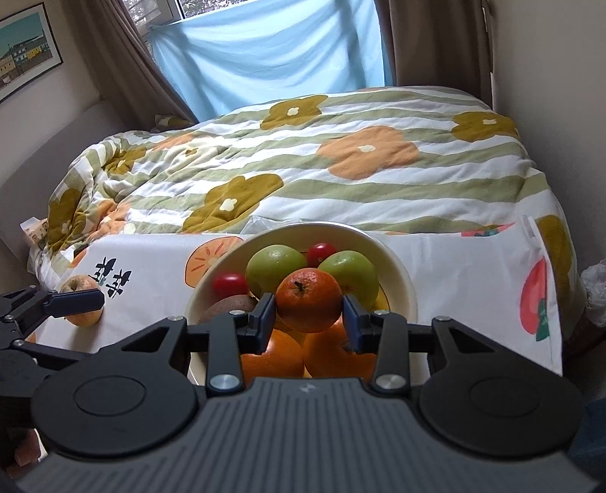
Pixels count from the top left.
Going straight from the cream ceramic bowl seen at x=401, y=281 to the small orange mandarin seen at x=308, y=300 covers 113 millimetres.
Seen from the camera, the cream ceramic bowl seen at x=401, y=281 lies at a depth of 216 millimetres.
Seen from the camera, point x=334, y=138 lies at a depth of 867 millimetres.
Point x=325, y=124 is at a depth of 952 millimetres.
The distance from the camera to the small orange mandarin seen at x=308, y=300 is 133 millimetres.
